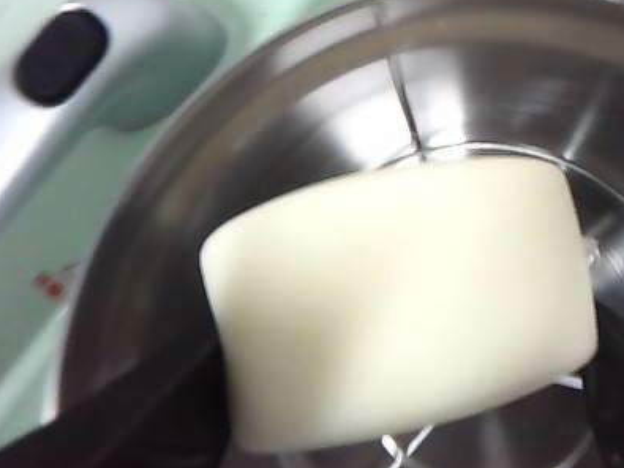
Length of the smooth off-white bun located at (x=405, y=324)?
59 mm
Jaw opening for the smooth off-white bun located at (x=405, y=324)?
39 mm
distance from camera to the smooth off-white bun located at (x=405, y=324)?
106 mm
